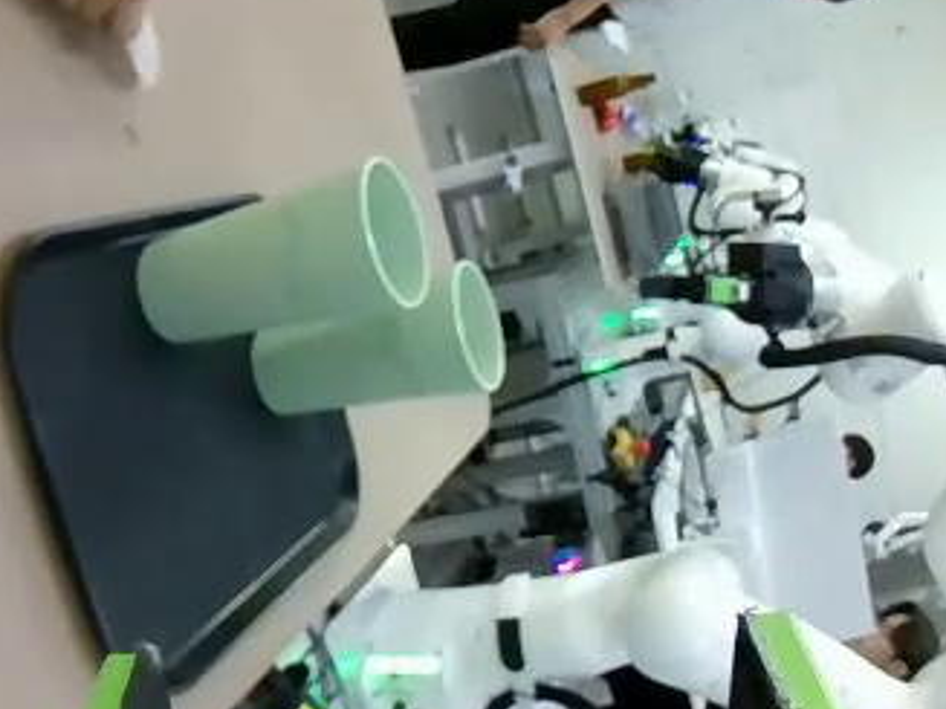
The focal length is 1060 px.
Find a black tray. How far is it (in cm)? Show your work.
Location: (195, 502)
Endpoints: (113, 224), (250, 623)
Apparent size = sqrt((250 - 113)^2 + (623 - 224)^2) = 422 px
Physical size: about 26.0 cm
Depth = focal length * physical size / apparent size = 1060 * 26.0 / 422 = 65.3 cm
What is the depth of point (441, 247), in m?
1.178
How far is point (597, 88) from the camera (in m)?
2.410
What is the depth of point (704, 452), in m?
2.849
